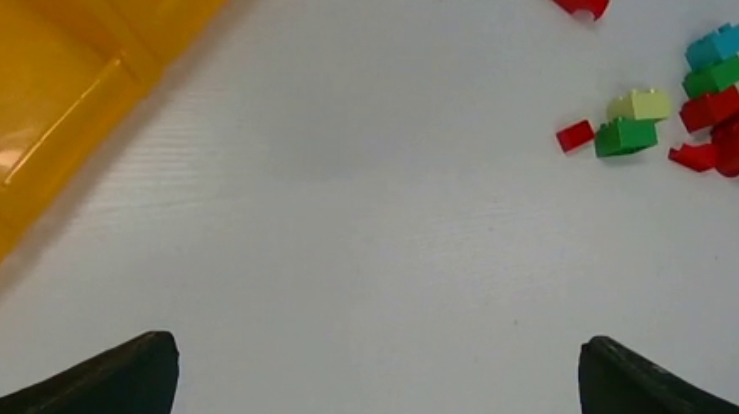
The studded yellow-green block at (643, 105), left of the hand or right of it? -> That's right.
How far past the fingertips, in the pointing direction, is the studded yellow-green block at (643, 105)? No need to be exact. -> Something like 31 centimeters.
